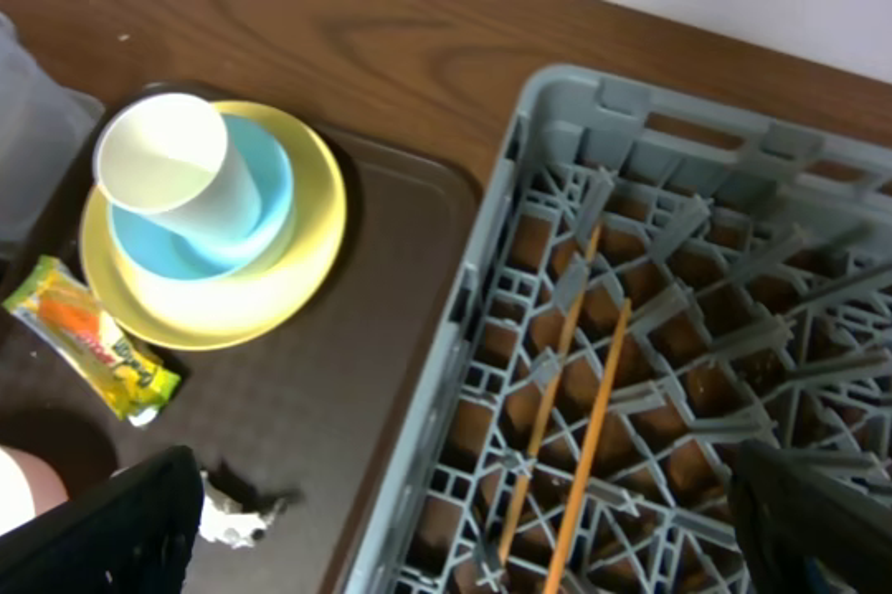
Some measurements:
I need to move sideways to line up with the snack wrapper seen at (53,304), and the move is 0.281 m left.
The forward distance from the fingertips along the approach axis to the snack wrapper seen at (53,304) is 0.260 m.
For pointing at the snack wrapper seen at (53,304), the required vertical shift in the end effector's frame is down.
